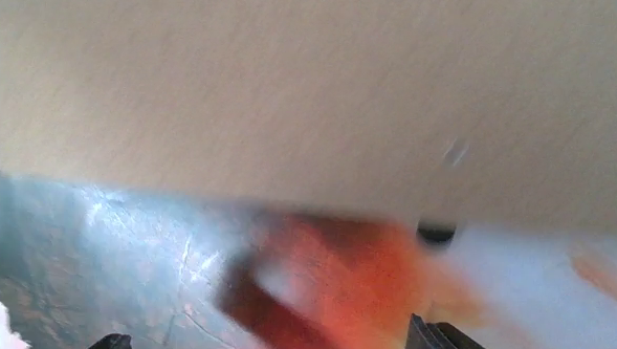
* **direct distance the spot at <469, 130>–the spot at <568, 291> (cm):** 3.7
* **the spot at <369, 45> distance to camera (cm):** 9.4
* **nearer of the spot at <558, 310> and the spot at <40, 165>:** spot at <558, 310>
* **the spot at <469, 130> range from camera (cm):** 9.1
